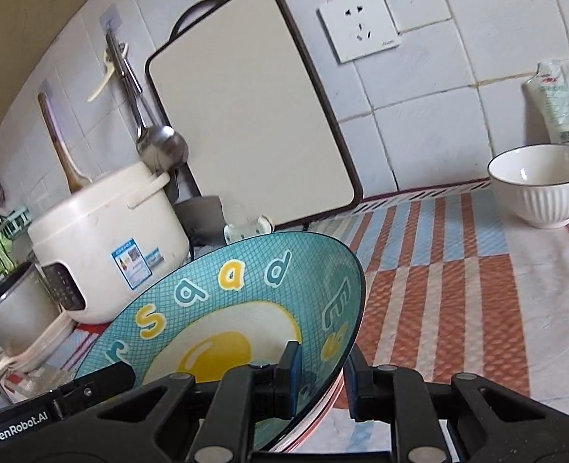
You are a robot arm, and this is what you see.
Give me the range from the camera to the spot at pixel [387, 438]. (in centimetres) 18.3 centimetres
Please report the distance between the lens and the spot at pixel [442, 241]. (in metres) 0.349 metres
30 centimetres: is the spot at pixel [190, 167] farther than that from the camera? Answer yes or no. yes
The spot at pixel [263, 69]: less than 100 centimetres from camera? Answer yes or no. yes
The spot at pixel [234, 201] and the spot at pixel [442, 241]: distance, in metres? 0.355 metres
